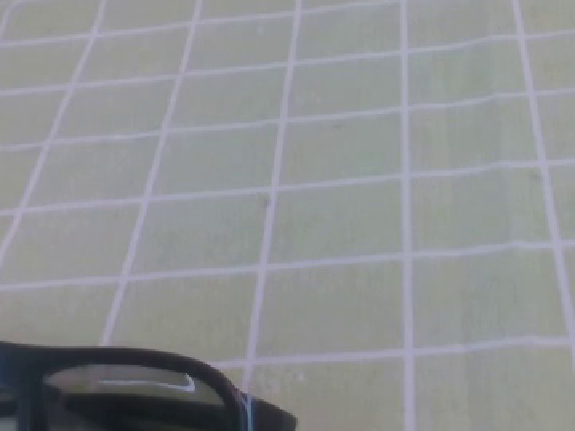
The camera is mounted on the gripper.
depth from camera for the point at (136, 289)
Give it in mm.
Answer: About 378 mm.
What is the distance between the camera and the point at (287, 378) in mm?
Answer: 335 mm from the camera.
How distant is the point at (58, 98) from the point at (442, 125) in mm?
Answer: My estimate is 186 mm.
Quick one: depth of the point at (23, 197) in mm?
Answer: Roughly 426 mm from the viewpoint.
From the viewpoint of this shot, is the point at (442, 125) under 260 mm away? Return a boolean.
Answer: false
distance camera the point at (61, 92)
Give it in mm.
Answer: About 480 mm from the camera.
